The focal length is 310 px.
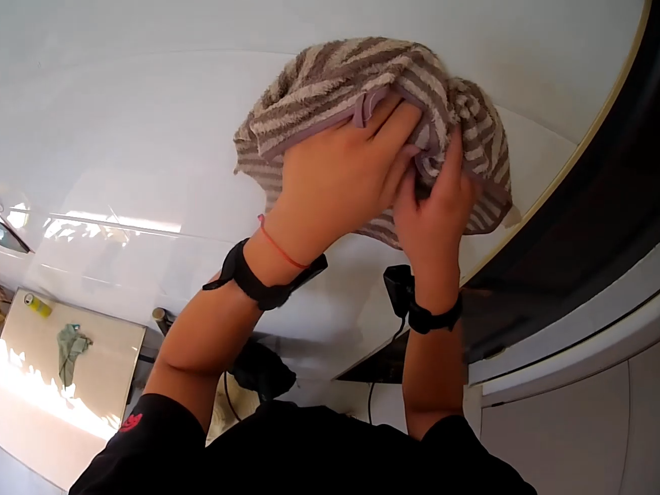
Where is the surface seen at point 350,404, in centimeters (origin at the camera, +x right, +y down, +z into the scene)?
(13.6, 81.8, 147.2)

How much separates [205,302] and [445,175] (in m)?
0.262

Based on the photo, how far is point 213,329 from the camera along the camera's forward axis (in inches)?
11.55

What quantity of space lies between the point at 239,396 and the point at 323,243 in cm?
96.5

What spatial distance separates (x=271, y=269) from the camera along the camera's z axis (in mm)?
269

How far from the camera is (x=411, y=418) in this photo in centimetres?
39.2

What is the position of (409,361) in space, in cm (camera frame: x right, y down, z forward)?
(11.2, 15.2, 38.8)

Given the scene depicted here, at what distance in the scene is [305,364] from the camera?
1.515 meters

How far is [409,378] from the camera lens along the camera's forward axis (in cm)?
39.2

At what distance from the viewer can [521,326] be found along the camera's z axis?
46.21 inches

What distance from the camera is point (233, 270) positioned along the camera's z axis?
270 mm

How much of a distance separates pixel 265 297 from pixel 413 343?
0.213 meters

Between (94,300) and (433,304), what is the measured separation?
1.302 meters

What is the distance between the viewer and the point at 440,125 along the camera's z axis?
203 mm

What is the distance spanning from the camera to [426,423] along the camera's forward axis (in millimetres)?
350

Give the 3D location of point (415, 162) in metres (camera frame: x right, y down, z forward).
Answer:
(0.079, -0.075, 0.264)
